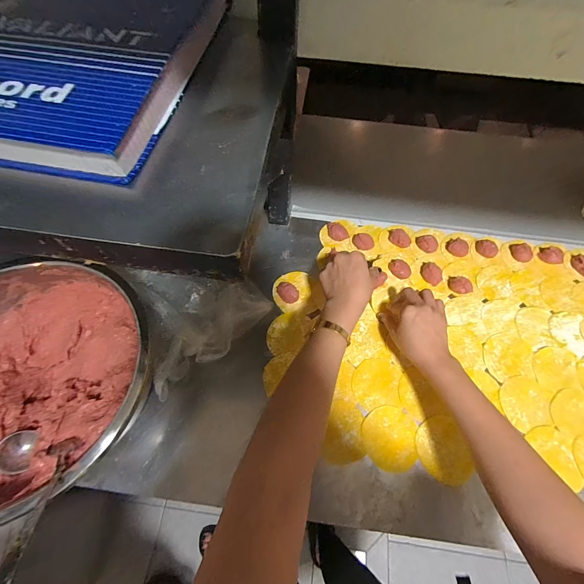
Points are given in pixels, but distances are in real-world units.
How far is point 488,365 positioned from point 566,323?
174 millimetres

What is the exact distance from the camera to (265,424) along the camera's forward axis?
285 millimetres

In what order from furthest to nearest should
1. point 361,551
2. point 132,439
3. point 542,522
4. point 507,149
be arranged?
1. point 361,551
2. point 507,149
3. point 132,439
4. point 542,522

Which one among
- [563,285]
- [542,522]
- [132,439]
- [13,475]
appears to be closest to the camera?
[542,522]

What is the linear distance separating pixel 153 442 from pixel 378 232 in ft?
1.686

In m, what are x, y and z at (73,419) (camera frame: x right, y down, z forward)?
(-0.247, 0.145, 0.332)

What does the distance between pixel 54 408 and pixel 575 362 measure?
0.757 meters

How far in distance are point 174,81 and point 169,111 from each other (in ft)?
0.100

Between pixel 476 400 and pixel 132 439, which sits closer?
pixel 476 400

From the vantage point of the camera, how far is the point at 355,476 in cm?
39.5

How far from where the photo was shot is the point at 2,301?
40.1cm

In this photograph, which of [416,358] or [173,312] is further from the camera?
[173,312]

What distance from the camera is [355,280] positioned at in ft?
1.272

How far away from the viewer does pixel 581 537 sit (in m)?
0.250

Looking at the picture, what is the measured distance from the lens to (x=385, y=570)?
38.29 inches

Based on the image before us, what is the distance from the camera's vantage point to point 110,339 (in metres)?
0.388

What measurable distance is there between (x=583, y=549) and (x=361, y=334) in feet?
1.007

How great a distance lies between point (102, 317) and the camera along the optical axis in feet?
1.326

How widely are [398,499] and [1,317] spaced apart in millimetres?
601

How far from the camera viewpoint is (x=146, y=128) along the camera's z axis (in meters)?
0.223

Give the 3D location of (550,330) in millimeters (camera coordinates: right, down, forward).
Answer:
(437, 65, 496)

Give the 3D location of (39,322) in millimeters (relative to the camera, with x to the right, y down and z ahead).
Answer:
(-368, 44, 426)

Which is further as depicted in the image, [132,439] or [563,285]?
[563,285]
